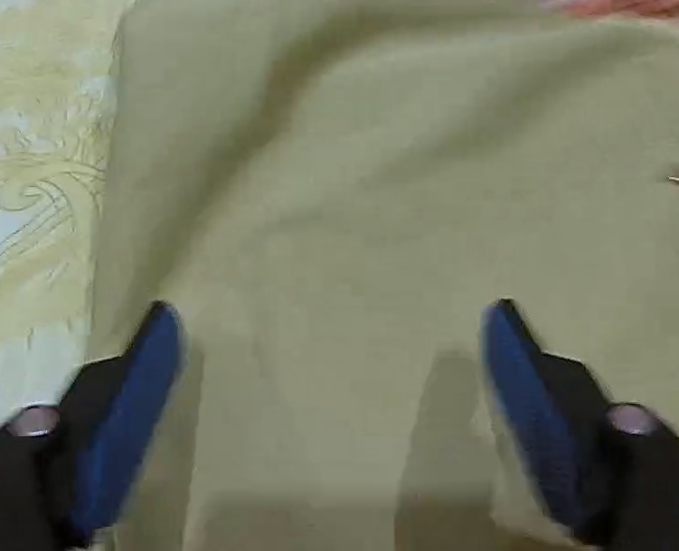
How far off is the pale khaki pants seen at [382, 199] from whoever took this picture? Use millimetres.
169mm from the camera.
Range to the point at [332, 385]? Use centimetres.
About 14.7cm.
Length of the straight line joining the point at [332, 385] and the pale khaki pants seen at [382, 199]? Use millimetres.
That's roughly 59mm.
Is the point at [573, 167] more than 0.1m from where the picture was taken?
yep
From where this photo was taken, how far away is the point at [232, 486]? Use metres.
The camera is 0.133m from the point at [232, 486].
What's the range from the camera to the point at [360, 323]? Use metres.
0.153m, roughly.
